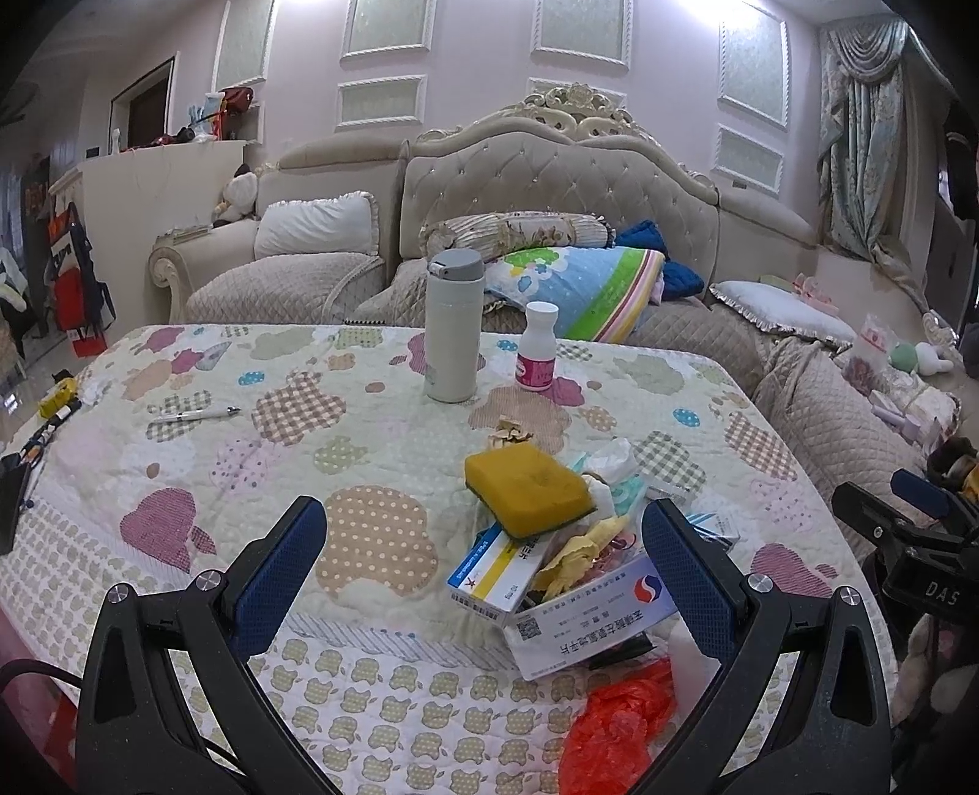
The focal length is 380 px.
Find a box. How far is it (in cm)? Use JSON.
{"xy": [491, 583], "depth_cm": 20.9}
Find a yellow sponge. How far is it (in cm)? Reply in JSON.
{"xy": [532, 495], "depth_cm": 24.9}
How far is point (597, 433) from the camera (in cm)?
41.9
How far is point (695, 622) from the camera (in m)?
0.07
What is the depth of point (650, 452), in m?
0.40
